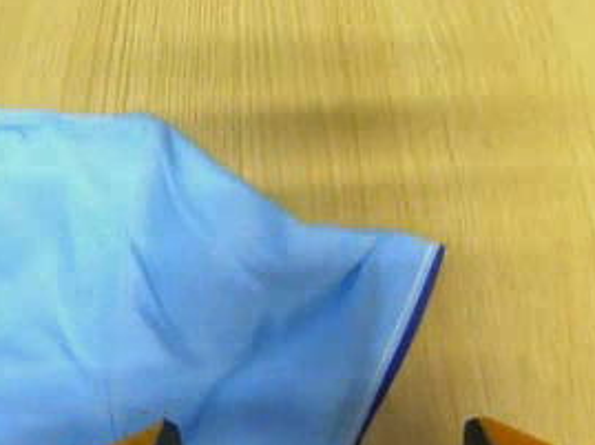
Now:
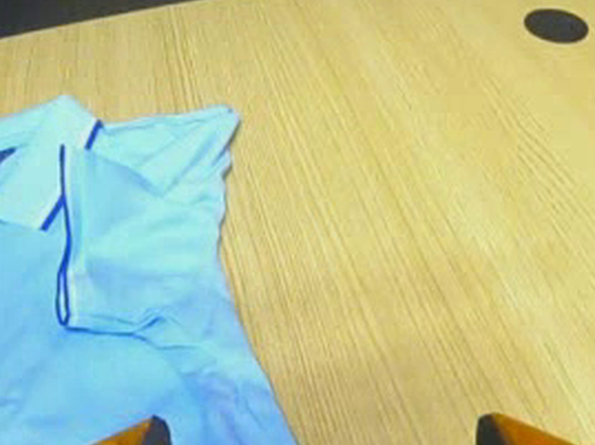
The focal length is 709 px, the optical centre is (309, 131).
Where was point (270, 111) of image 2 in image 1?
[221, 129]
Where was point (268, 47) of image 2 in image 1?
[254, 0]
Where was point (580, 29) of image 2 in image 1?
out of view
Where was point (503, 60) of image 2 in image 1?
out of view
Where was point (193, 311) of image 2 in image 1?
out of view
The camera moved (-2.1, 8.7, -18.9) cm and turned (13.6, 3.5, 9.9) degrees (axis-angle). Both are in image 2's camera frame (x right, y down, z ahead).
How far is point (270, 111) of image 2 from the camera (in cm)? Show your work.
In image 1: (221, 129)
Lens distortion: small
With the camera's turn undone = (221, 129) rotated by (-13.6, -3.5, -9.9) degrees = (189, 320)
Shift in y = 320 − 111 = 209 px
Pixels from centre = 320 − 131 = 189 px
Depth = (focal length × move down − pixels from centre × move ahead) ÷ shift = (709 × 8.7 − 189 × (-18.9)) ÷ 209 = (6168.3 − (-3572.1)) ÷ 209 = 9740.4 ÷ 209 = 46.6 cm
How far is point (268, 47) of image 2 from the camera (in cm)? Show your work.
In image 1: (254, 0)
Lens distortion: too large to triangulate
Estimated depth ≈ 52.4 cm
